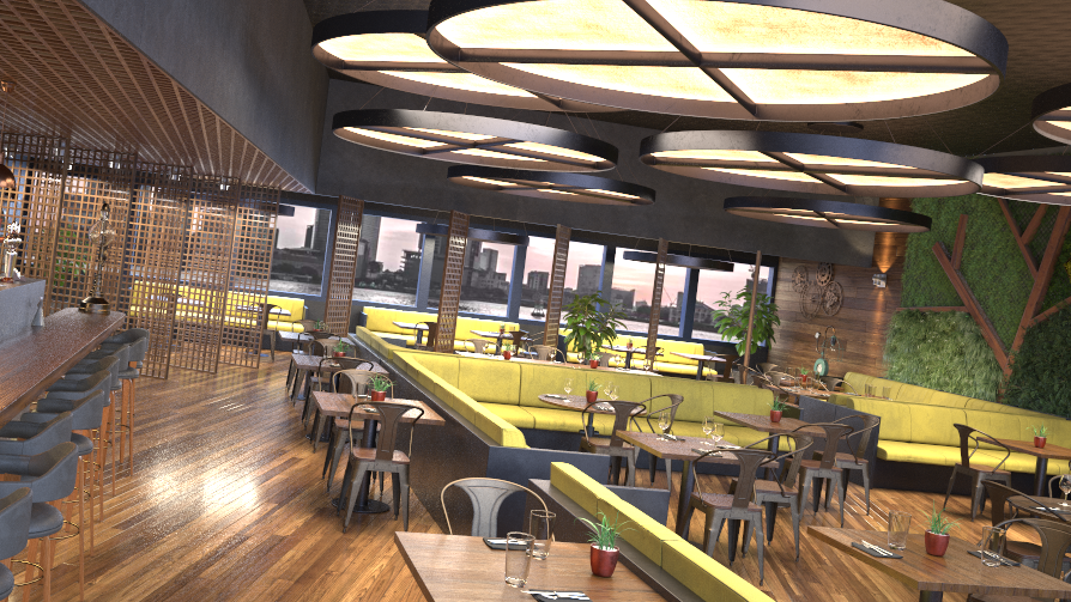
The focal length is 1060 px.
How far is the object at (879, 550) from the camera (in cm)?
514.2
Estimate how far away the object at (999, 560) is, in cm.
525.2
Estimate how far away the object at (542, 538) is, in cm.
426.3
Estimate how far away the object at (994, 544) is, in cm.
511.2
